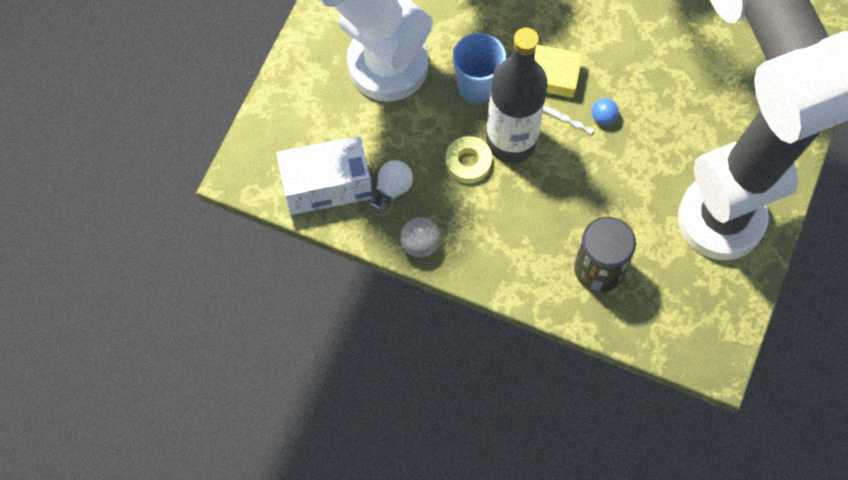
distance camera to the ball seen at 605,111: 2.0m
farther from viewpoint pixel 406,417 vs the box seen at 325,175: pixel 406,417
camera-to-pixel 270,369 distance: 2.8m
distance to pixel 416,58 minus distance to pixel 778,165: 0.4m
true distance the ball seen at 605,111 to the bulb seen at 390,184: 0.3m
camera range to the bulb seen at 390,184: 1.9m
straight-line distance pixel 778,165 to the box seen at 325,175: 0.6m
